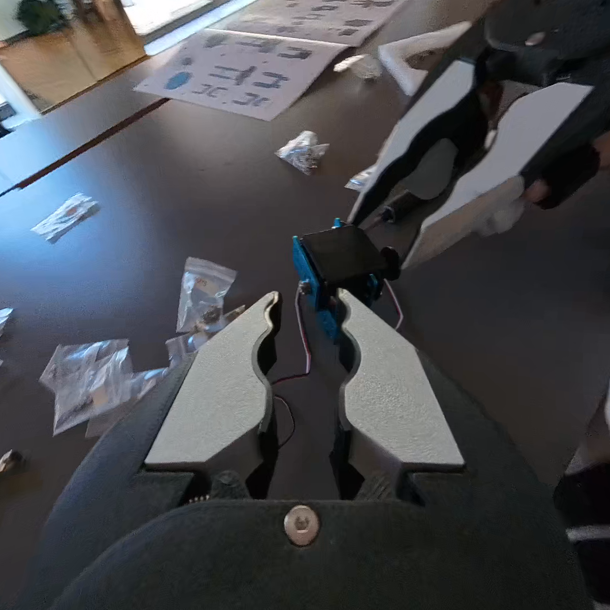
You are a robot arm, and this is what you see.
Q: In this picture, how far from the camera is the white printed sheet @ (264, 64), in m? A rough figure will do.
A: 0.45 m
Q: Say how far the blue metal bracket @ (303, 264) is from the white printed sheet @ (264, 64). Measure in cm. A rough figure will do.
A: 43 cm
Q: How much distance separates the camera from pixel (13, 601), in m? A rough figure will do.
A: 0.15 m
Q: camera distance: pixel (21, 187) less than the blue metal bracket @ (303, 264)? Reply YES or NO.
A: NO
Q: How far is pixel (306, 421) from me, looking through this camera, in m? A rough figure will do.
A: 0.18 m
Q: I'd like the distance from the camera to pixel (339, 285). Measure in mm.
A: 158 mm
